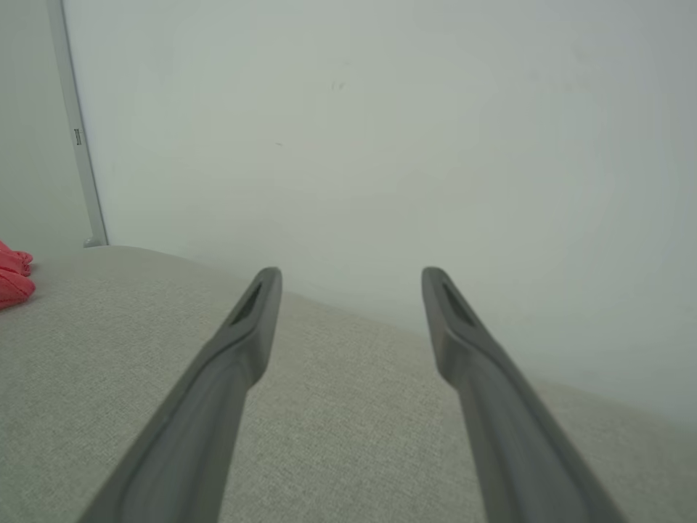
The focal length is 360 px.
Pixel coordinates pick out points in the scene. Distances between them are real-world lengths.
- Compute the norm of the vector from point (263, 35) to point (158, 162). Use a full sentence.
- The vector from point (263, 35) to point (158, 162) has a length of 0.380 m.
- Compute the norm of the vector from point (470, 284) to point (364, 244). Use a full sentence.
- The vector from point (470, 284) to point (364, 244) has a length of 0.173 m.
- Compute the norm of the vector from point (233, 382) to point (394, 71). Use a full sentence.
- The vector from point (233, 382) to point (394, 71) has a length of 0.492 m.
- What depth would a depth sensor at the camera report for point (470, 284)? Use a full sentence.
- Relative to the camera, point (470, 284) sits at a depth of 0.509 m.
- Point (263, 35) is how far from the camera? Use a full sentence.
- From where the picture was taken, point (263, 35) is about 0.546 m away.
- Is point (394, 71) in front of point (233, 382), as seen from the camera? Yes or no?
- no
